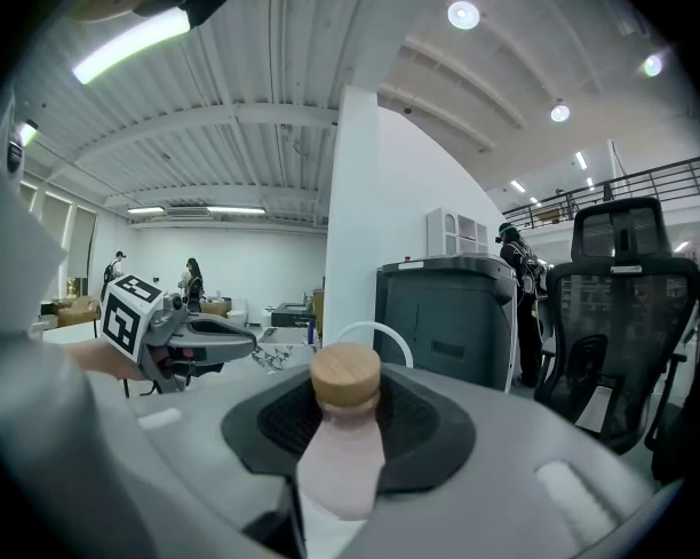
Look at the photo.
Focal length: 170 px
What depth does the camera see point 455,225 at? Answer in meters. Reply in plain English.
Somewhere near 1.81 meters.

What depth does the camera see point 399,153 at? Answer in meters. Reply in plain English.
Somewhere near 1.85 meters.

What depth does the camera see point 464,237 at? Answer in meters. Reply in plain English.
Somewhere near 1.86 meters.

